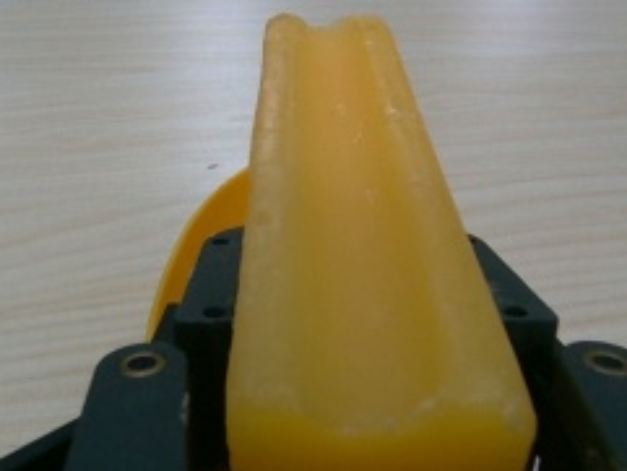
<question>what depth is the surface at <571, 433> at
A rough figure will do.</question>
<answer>3 inches.</answer>
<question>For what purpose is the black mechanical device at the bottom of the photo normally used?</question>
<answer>It is normally used to grasp and hold objects.</answer>
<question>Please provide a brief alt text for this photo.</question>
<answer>Grooved yellow-orange block between black gripper jaws</answer>
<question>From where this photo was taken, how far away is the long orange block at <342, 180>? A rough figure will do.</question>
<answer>4 inches.</answer>
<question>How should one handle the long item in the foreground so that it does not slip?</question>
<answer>It should be held firmly and evenly by its two long sides.</answer>
